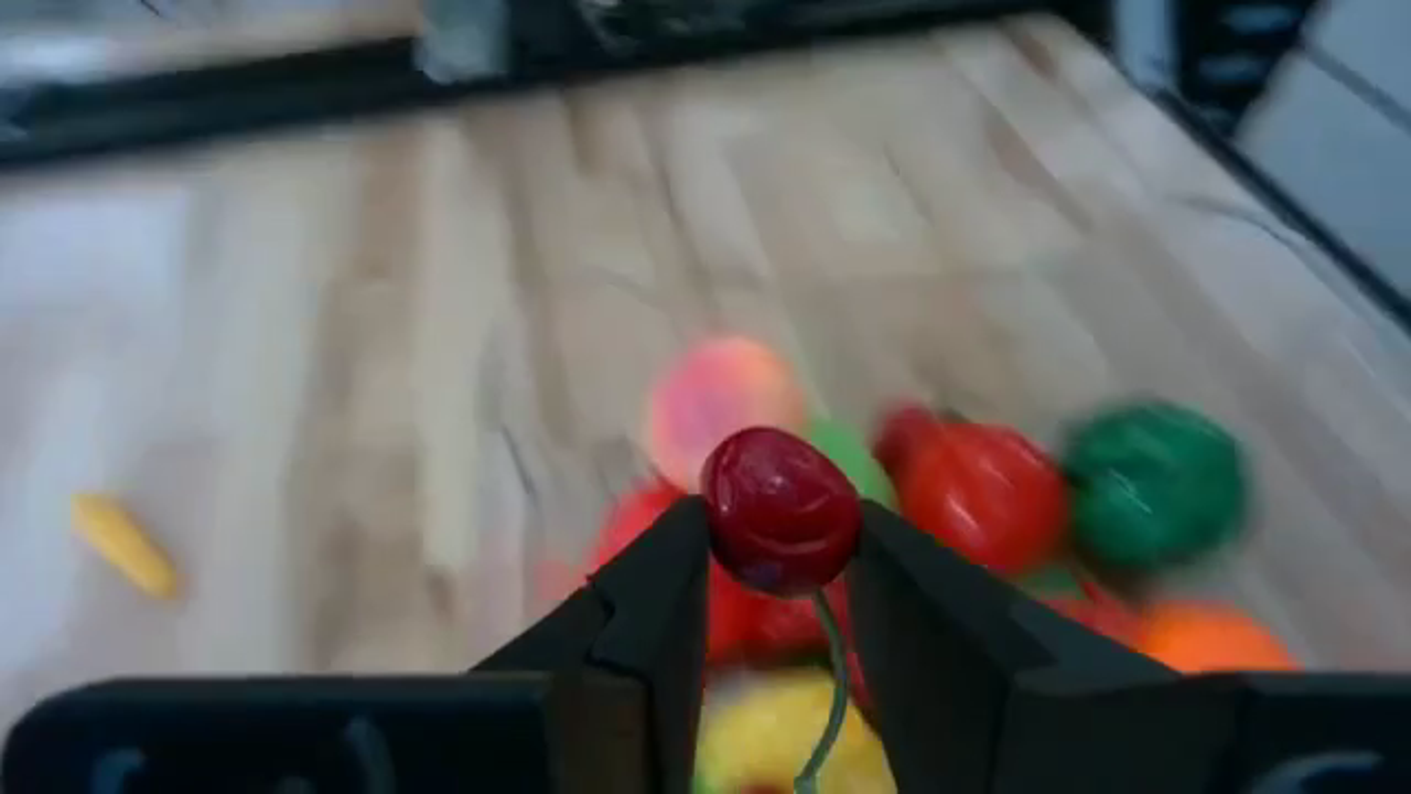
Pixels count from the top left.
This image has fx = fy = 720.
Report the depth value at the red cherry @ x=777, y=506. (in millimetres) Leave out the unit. 97
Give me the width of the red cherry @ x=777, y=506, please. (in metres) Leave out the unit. 0.025
